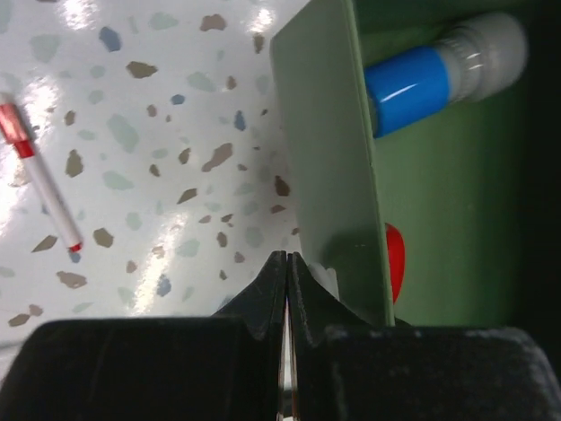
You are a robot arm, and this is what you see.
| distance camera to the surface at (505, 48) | 15 cm |
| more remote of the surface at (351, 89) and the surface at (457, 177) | The surface at (457, 177) |
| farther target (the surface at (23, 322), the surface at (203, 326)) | The surface at (23, 322) |
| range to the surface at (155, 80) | 26 cm |
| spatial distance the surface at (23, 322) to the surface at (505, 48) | 35 cm |
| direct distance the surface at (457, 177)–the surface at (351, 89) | 11 cm |
